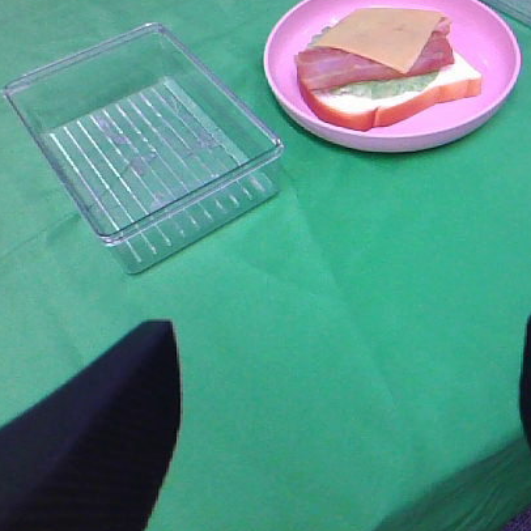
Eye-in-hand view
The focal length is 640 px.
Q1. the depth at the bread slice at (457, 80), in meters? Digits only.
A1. 0.521

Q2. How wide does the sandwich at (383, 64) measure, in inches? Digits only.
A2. 5.0

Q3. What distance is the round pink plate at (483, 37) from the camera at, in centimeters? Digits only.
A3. 56.7

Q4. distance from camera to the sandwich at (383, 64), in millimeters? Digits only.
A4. 518

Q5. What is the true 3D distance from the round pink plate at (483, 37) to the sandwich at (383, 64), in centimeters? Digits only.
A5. 10.8

